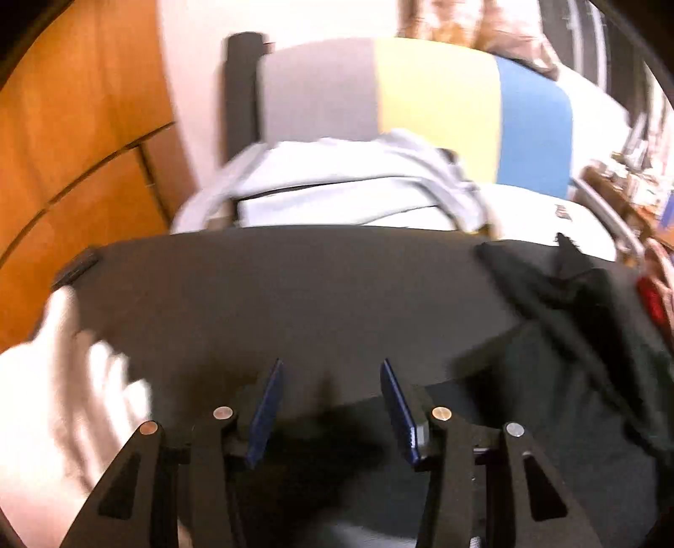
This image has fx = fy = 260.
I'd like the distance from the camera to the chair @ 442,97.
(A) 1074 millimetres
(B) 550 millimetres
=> B
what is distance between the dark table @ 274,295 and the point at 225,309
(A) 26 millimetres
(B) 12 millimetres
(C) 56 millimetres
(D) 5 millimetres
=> C
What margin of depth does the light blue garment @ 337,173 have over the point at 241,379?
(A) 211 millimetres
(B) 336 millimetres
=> B
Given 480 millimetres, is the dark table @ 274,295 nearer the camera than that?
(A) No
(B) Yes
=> B
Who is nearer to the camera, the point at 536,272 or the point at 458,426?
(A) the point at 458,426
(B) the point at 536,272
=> A
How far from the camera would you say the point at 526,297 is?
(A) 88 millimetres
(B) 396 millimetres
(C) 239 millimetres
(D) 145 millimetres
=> C
